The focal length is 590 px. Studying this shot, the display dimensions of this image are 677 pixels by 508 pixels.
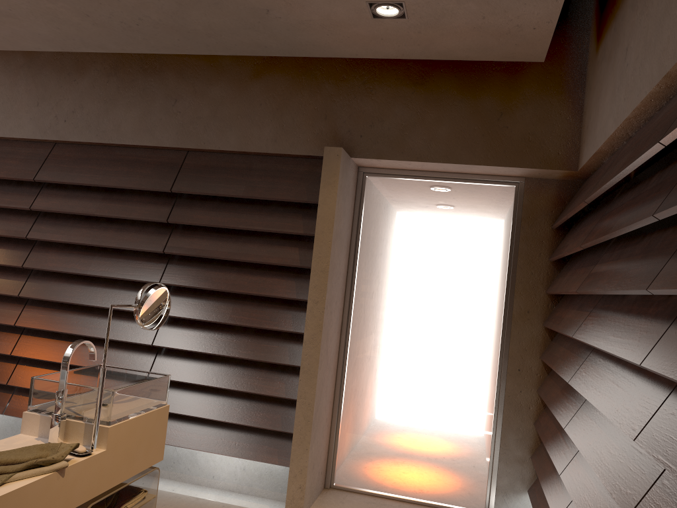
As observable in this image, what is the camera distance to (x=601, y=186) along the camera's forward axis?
2.16 metres

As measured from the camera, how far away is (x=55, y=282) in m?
3.80

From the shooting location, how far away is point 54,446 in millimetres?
1857

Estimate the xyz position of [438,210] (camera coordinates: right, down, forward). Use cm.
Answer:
(61, -27, 359)

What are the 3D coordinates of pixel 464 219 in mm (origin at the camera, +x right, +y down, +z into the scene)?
(764, -211, 3558)

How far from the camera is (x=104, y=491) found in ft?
6.72

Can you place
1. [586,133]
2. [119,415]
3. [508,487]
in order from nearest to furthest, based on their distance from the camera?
1. [119,415]
2. [586,133]
3. [508,487]

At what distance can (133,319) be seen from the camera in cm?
367

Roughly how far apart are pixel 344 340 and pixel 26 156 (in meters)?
2.47

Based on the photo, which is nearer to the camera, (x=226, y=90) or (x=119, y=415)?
(x=119, y=415)

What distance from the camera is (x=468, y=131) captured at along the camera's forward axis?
10.9 ft

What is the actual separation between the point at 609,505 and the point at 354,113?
7.92 ft

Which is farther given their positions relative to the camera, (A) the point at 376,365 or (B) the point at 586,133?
(A) the point at 376,365

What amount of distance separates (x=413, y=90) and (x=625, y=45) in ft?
4.20

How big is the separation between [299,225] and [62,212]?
158cm

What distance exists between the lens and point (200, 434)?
350 cm

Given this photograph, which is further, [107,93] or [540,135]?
[107,93]

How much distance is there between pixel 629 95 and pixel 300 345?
2.12 meters

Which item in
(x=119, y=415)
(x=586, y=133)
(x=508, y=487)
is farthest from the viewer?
(x=508, y=487)

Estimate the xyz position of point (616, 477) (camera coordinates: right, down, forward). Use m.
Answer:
(0.79, 0.63, 1.66)

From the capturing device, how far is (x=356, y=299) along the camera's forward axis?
367 cm

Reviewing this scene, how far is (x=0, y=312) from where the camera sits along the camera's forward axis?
3840 mm

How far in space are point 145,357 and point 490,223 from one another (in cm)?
227
